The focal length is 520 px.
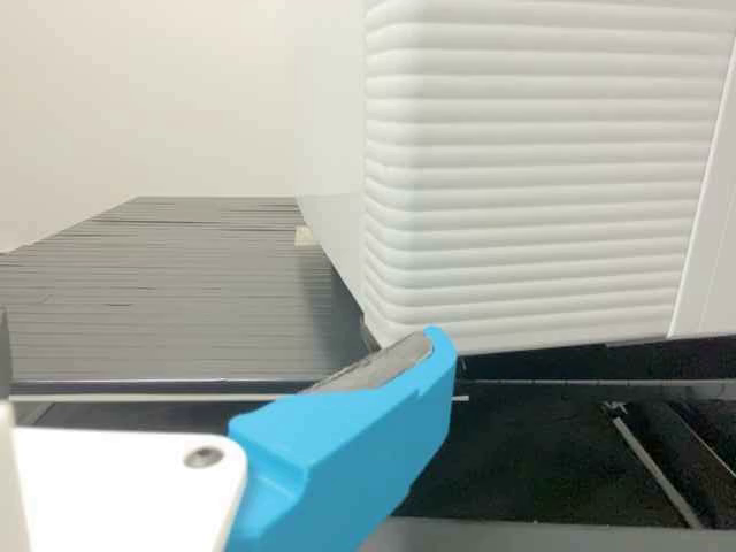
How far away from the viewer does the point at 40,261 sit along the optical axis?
1.626 feet

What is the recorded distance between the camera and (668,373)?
291mm

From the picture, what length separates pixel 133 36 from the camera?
2.890ft

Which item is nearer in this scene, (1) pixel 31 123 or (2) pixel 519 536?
(2) pixel 519 536

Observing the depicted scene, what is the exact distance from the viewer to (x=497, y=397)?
11.26 inches

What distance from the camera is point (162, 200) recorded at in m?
0.856

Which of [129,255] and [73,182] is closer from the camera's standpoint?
[129,255]

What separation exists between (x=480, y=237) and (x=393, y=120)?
55 millimetres

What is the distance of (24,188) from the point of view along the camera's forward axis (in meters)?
0.958

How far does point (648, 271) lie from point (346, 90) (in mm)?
155

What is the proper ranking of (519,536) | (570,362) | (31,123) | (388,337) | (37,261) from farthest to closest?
(31,123)
(37,261)
(570,362)
(388,337)
(519,536)

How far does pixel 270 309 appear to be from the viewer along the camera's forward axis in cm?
38.4

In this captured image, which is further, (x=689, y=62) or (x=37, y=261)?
(x=37, y=261)

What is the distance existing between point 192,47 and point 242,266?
57.6cm

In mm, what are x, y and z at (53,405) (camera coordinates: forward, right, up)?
(288, -173, -72)

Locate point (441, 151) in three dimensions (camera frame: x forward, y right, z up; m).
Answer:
(0.186, 0.026, 0.044)

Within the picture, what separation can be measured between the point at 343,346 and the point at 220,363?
2.94 inches

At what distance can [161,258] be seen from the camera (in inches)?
20.28

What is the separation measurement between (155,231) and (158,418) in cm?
39.3

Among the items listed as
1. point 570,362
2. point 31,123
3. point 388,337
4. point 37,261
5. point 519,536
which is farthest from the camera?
point 31,123

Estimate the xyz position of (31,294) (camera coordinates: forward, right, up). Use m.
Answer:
(0.405, -0.261, -0.015)

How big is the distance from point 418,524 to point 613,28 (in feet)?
0.608

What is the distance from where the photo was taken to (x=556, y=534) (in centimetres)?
18.1
